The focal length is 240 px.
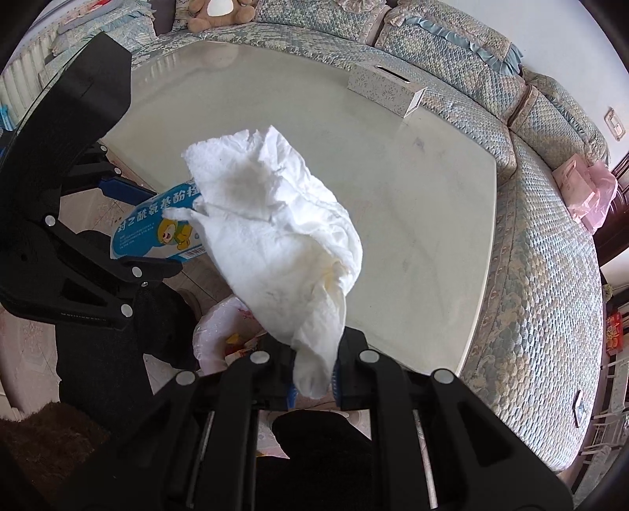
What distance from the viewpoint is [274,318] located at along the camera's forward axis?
9.1 cm

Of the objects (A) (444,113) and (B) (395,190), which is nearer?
(B) (395,190)

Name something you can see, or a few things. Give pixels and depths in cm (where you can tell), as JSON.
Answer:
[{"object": "quilted blue-green patterned sofa", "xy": [550, 244]}, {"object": "grey stain", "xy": [419, 143], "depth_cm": 49.7}]

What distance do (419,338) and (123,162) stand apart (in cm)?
63.5

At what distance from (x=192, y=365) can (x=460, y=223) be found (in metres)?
0.71

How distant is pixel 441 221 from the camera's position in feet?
1.30

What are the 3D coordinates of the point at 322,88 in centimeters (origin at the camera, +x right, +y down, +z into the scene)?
(2.1, -44.5, 55.0)

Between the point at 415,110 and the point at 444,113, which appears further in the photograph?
the point at 444,113

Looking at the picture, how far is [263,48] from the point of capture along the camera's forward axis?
26.75 inches

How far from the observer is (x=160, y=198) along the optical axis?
0.16 metres

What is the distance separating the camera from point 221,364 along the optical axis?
0.52 metres

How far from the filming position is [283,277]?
94 millimetres

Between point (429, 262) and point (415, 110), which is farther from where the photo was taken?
point (415, 110)

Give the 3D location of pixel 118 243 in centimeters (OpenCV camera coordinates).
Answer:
(-16.0, -0.7, 14.9)

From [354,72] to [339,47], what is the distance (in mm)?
717

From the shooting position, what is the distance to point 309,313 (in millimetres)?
87

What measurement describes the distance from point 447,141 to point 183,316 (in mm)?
805

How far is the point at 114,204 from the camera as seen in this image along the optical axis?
0.82 m
